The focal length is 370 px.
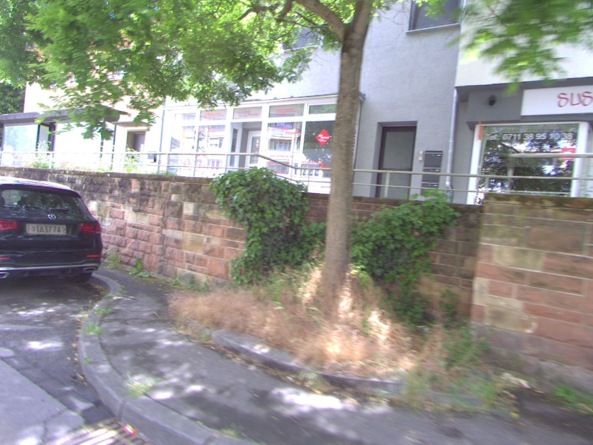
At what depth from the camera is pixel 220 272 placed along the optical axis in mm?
5955

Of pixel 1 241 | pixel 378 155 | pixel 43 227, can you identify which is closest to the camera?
pixel 1 241

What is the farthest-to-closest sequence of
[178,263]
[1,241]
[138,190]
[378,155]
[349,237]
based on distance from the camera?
[378,155], [138,190], [178,263], [1,241], [349,237]

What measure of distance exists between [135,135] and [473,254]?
13606 millimetres

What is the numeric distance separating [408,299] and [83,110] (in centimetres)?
464

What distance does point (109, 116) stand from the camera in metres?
3.32

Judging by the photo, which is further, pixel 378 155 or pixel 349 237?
pixel 378 155

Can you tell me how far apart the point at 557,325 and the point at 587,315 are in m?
0.27

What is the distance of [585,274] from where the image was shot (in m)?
3.37

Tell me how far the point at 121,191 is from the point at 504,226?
23.0ft

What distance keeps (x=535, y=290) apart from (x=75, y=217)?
619 cm

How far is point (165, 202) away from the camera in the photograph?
6874mm

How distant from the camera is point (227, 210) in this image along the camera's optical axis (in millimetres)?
5909

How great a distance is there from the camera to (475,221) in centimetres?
519

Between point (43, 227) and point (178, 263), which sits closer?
point (43, 227)

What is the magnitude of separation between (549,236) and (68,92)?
4754mm

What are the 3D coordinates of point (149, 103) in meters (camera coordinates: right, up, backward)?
(-1.40, 1.09, -3.58)

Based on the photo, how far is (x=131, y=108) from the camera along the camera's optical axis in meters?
3.49

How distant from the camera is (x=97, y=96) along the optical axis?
314 cm

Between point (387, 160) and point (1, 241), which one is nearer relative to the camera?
point (1, 241)

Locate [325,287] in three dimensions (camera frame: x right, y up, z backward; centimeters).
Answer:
(36, -79, -459)

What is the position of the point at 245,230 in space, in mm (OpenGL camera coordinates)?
(-775, -124, -5671)

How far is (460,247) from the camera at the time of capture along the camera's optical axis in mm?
5272
